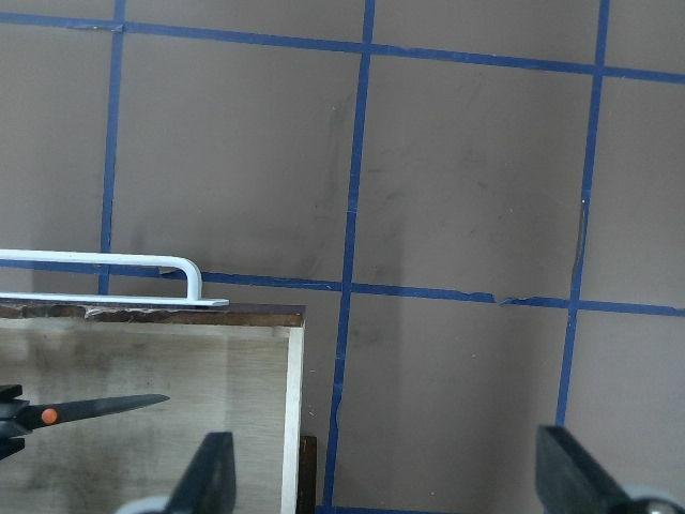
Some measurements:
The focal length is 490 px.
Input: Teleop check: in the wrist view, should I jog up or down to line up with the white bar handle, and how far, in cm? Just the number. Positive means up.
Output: +4.2
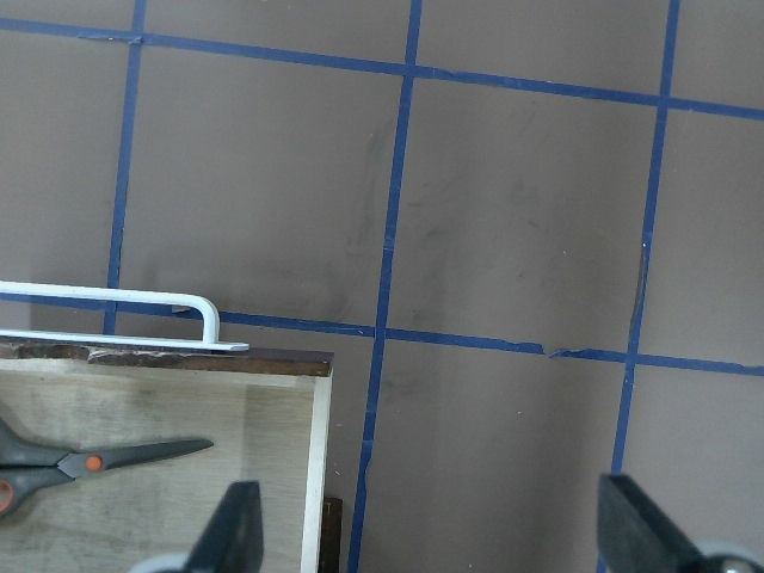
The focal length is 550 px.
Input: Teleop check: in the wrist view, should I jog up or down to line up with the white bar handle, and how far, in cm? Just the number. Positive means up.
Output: +2.6
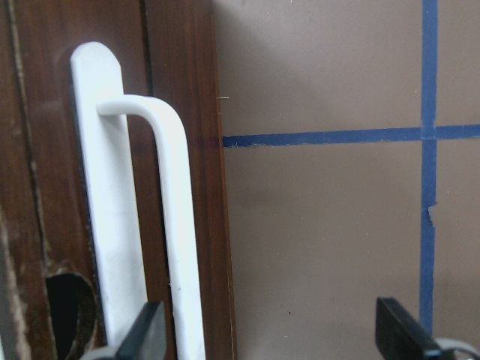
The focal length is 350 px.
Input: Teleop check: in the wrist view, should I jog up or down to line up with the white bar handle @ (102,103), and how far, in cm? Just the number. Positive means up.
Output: +9.1
